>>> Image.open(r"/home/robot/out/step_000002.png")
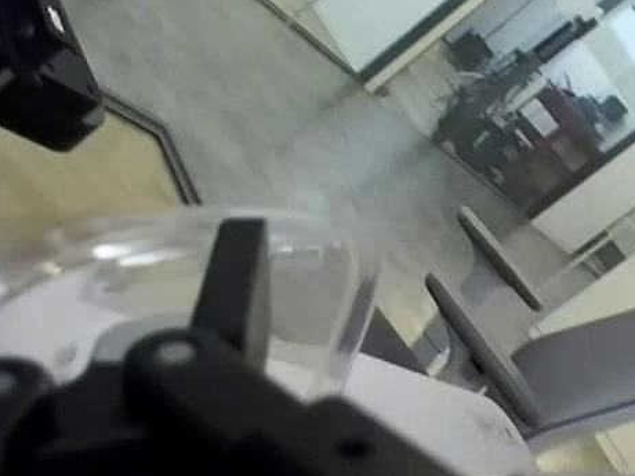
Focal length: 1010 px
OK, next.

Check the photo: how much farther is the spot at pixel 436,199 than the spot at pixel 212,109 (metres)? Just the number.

1.83

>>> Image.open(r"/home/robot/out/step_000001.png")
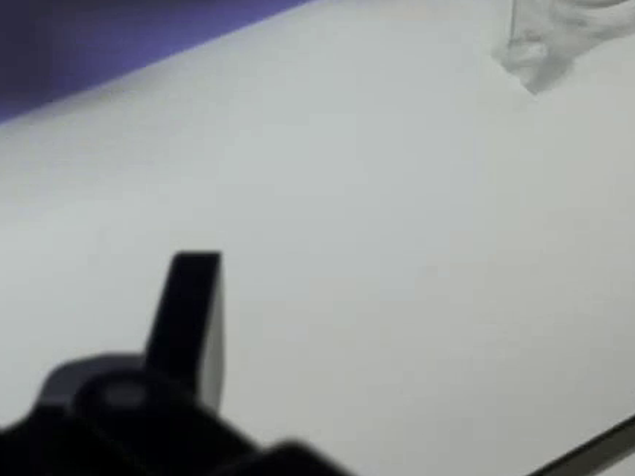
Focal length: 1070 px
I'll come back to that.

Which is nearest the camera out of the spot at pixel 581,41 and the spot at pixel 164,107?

spot at pixel 164,107

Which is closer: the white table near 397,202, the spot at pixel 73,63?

spot at pixel 73,63

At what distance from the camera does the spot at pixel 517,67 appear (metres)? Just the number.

0.28

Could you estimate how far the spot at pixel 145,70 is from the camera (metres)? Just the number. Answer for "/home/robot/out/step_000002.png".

2.94

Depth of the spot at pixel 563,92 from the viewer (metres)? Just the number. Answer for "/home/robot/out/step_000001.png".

0.30

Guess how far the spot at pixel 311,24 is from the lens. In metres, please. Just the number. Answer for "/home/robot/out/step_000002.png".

5.00

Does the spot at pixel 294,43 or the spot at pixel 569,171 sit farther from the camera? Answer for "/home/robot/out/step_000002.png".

spot at pixel 569,171

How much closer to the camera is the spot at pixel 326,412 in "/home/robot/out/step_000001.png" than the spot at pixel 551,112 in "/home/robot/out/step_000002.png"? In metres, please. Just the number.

5.16

